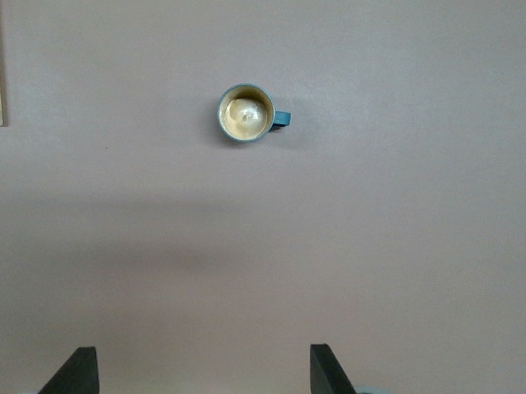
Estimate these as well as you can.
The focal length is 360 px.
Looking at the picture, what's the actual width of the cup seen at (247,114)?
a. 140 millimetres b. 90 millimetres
b
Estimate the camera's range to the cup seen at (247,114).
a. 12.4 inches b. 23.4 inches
b
